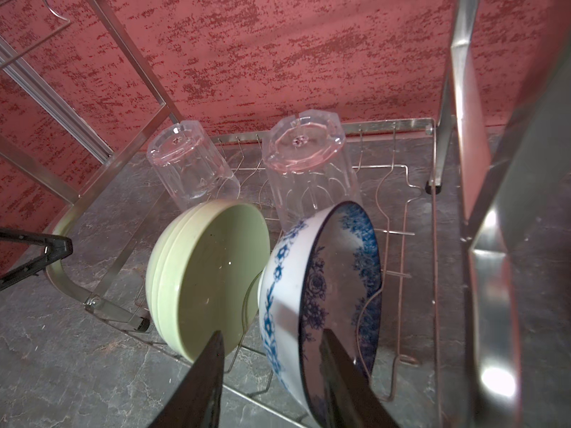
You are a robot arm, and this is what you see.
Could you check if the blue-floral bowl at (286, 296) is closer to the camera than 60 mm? No.
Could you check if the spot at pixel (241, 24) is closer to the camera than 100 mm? No.
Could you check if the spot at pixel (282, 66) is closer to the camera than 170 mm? No.
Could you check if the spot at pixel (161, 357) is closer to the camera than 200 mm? No.
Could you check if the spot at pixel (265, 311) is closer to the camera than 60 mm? No.
